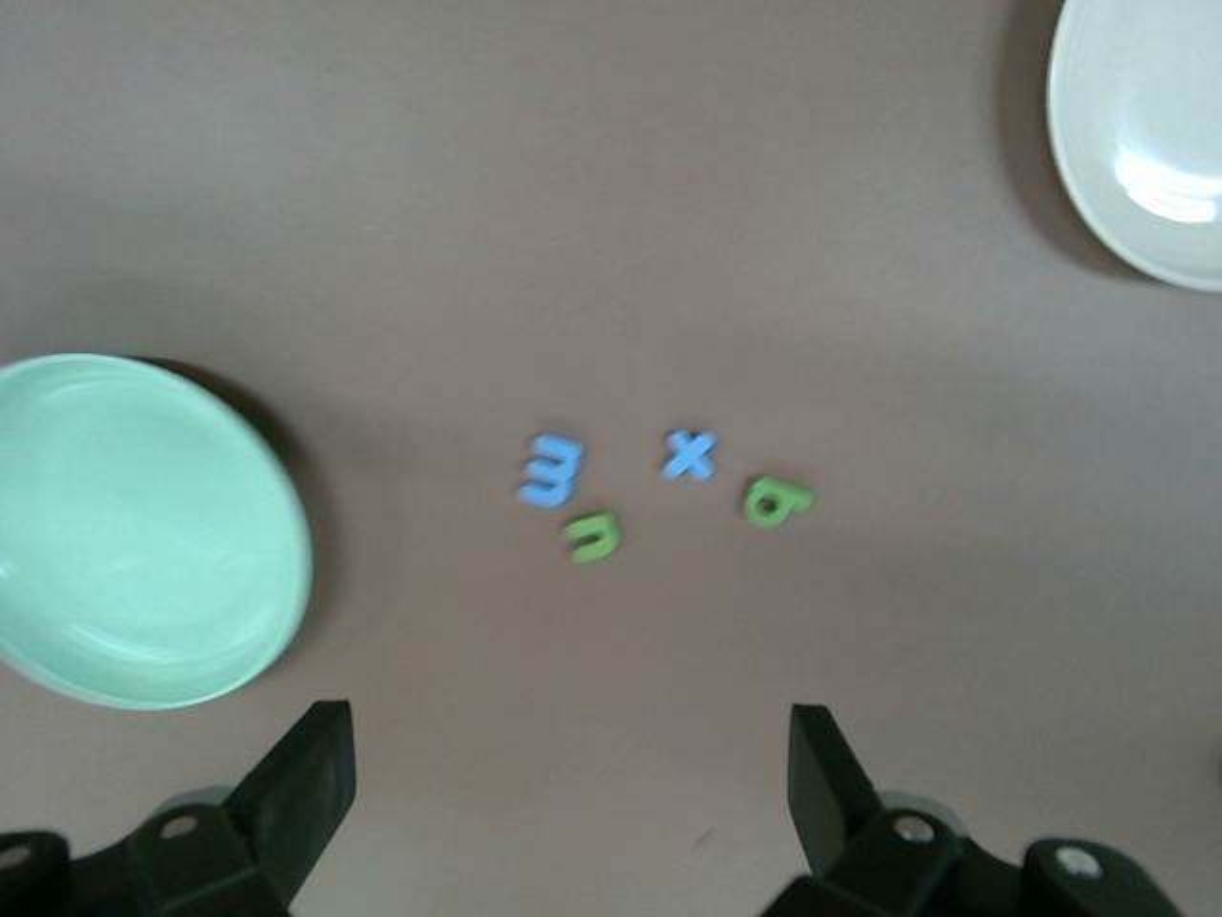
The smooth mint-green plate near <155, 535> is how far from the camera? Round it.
40 centimetres
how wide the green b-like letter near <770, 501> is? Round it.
3 centimetres
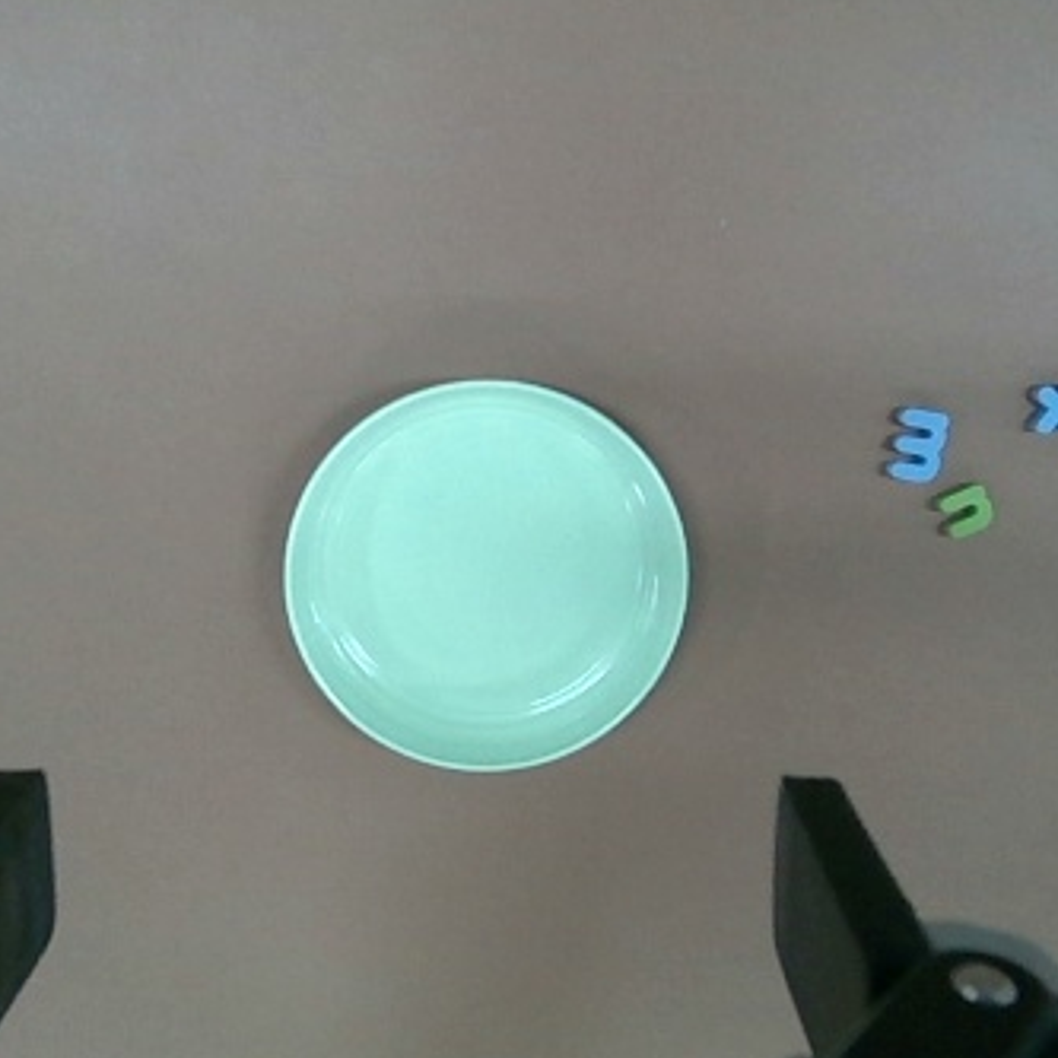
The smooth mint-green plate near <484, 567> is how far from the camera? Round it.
63 centimetres
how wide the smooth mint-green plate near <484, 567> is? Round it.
20 centimetres
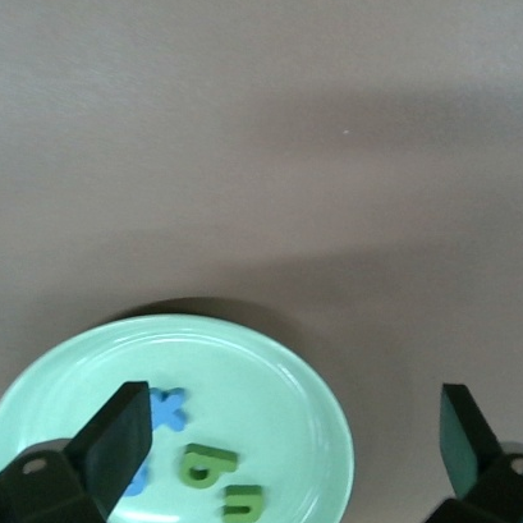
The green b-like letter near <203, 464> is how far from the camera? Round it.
29 centimetres
